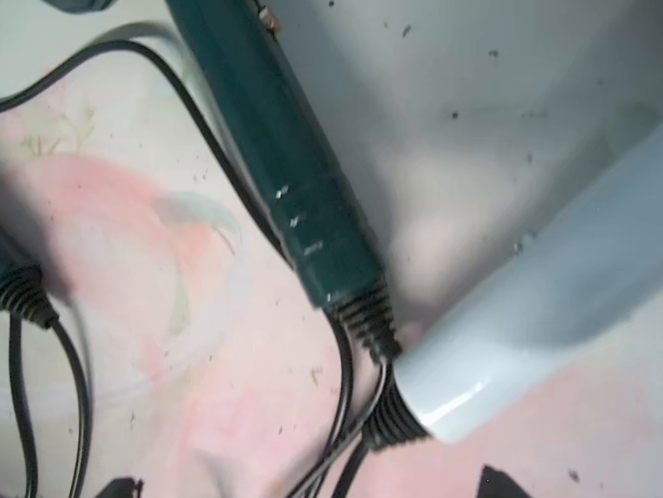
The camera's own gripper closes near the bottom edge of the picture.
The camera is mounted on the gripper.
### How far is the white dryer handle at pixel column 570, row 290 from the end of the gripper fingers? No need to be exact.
9cm

